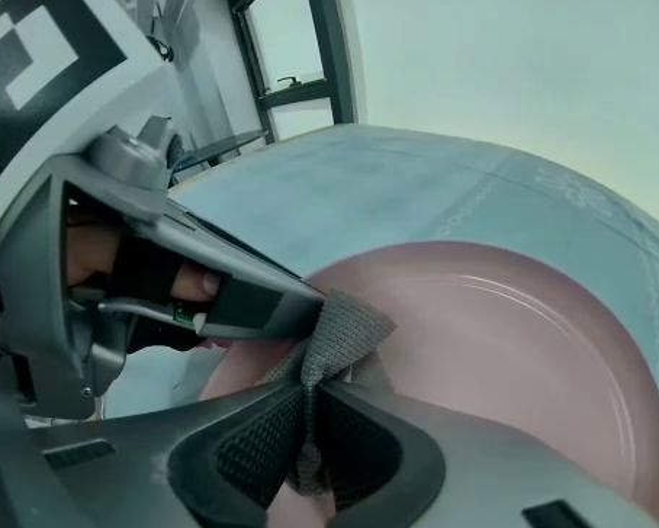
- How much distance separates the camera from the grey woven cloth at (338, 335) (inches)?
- 4.2 inches
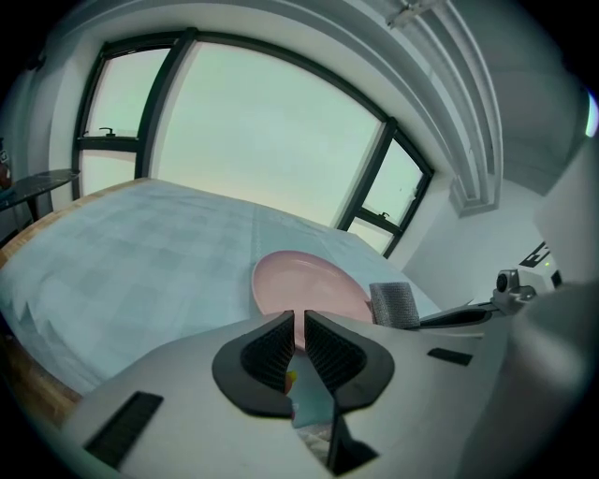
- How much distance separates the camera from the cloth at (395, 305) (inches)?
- 4.6 inches
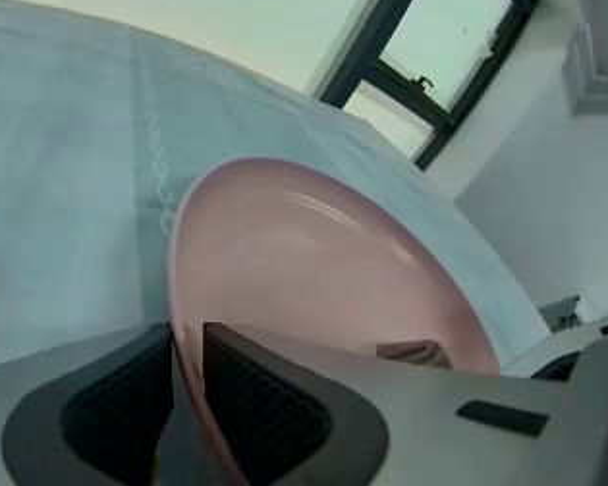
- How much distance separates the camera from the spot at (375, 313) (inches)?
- 8.4 inches
